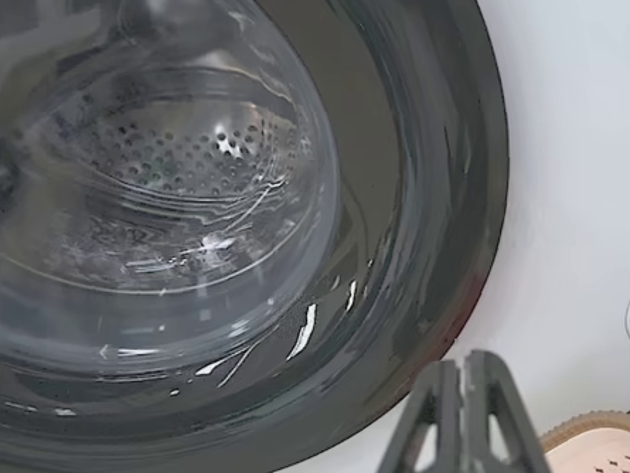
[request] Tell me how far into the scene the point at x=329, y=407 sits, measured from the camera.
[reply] 19.5 inches from the camera.
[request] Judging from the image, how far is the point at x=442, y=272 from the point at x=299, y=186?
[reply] roughly 4.1 inches
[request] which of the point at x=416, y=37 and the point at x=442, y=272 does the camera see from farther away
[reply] The point at x=442, y=272 sits farther back.
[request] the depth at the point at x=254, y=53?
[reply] Around 15.7 inches.
